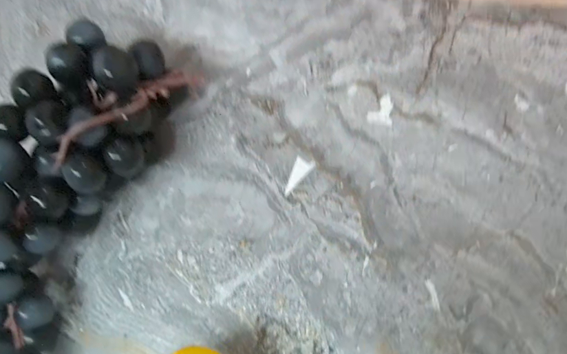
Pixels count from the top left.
**Seen from the camera, which is farther off, the surface at [347, 318] or the surface at [298, 42]?**
the surface at [298, 42]

**Estimate how far from the lens the surface at [417, 143] is.**
21.2cm

**Depth reading at the surface at [278, 325]?**
21.2cm

**Depth estimate for the surface at [282, 62], please.**
24.9cm

**Between the surface at [290, 11] and the surface at [417, 143], how far is it?**
9.8cm

**i need the depth for the surface at [284, 21]**
25.5cm

